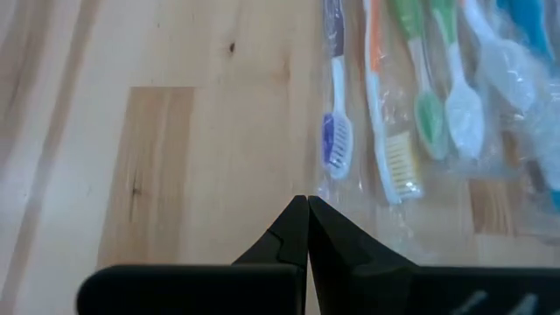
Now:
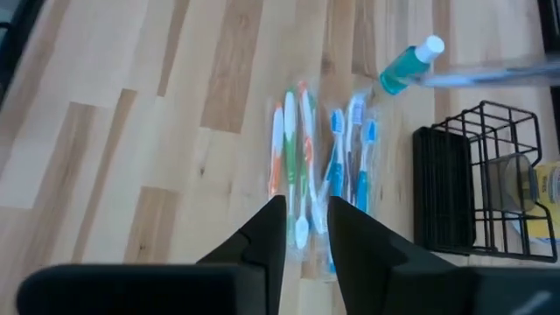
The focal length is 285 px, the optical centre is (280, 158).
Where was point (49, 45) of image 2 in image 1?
out of view
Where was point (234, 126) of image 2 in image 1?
out of view
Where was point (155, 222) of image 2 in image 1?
[156, 144]
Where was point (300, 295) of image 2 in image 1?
hidden
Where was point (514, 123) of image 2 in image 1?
out of view
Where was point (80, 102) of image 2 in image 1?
out of view
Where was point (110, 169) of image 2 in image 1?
[82, 68]
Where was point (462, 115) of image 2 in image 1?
out of view
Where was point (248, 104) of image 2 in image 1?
out of view
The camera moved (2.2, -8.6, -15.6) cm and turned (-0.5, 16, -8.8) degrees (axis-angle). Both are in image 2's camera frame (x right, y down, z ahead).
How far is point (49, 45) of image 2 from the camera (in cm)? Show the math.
Same point in image 1: out of view, so can't triangulate
Depth by eye ≈ 29.6 cm
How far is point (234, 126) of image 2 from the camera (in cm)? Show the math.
Same point in image 1: out of view, so can't triangulate
Depth by eye ≈ 32.5 cm
